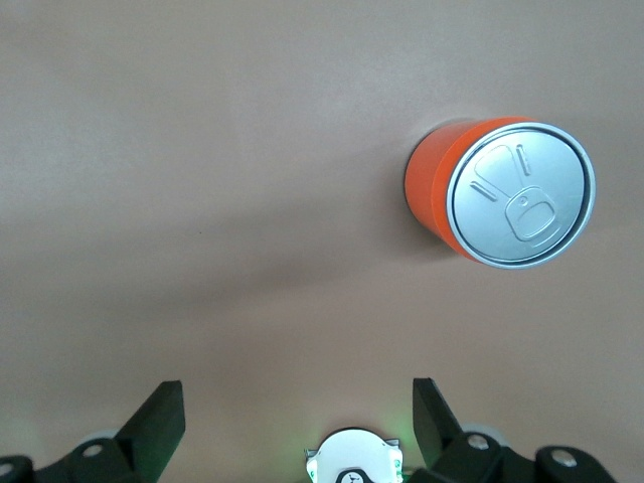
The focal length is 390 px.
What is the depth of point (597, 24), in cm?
56.0
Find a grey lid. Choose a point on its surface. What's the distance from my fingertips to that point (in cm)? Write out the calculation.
Where the fingertips would meet: at (298, 384), depth ≈ 16.4 cm
Grey lid: at (521, 186), depth ≈ 42.4 cm
Ahead = object depth − fingertip depth = 42.4 − 16.4 = 26.0 cm
Right of the fingertips ≈ 22.7 cm
Down from the fingertips ≈ -12.2 cm
Distance = √(ahead² + right² + down²) = √(26.0² + 22.7² + (-12.2)²) = 36.6 cm
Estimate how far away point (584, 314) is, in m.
0.680
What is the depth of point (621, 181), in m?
0.618
